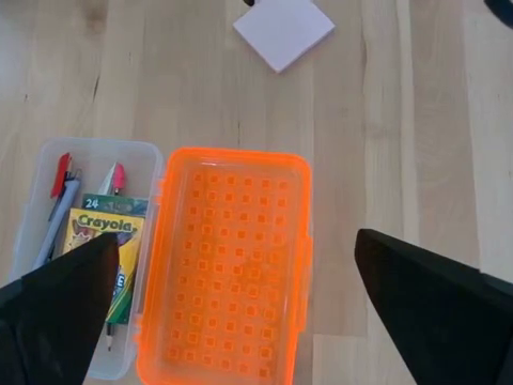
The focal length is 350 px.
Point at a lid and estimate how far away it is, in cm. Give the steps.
Location: (231, 264)
Edge pixels: (151, 264), (309, 275)
Apparent span = √((309 - 151)² + (275 - 264)²) = 158 px
Physical span ≈ 14.6 cm
Depth = focal length × physical span / apparent span = 350 × 14.6 / 158 = 32.3 cm
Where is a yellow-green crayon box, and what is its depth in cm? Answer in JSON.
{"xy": [127, 237], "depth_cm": 32.3}
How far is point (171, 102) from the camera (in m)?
0.378
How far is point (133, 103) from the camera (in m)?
0.385
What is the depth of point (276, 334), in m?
0.314
